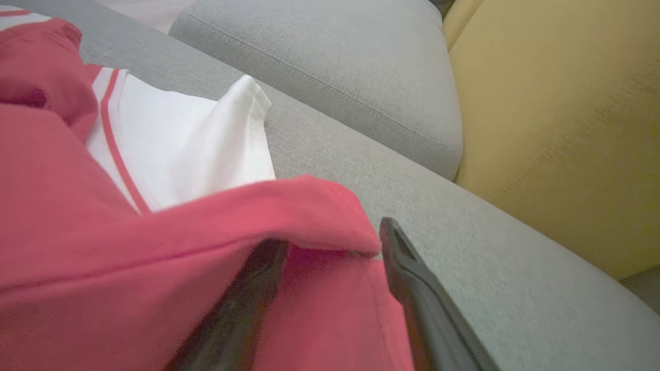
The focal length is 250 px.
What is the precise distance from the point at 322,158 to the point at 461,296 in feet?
0.438

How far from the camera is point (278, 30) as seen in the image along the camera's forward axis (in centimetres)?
41.5

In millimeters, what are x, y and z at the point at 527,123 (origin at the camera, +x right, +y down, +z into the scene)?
(300, -126, 379)

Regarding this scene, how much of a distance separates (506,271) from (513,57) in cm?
56.1

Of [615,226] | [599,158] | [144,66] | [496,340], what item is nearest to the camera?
[496,340]

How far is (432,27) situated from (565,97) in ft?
3.038

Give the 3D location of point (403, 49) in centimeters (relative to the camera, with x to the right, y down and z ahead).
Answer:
(16.8, -35.9, 57.2)

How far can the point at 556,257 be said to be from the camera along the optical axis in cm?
23.9

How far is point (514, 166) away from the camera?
380mm

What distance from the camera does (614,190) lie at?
12.25 inches

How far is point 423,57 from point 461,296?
2.089 ft

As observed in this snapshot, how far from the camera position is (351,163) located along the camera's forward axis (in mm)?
209

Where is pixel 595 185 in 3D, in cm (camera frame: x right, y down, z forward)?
(34.7, -2.7, 31.8)

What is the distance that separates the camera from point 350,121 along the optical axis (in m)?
0.406

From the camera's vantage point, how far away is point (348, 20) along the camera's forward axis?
0.549 m

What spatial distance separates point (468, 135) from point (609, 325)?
418 mm

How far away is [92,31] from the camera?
0.684 feet

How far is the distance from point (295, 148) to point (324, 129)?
0.053 m

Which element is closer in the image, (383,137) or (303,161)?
(303,161)

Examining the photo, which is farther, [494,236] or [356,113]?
[356,113]

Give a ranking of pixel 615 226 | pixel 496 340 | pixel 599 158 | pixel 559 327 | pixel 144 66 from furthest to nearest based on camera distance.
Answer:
pixel 615 226 → pixel 599 158 → pixel 144 66 → pixel 559 327 → pixel 496 340

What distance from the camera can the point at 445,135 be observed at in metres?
0.428

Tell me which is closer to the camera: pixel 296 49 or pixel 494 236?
pixel 494 236
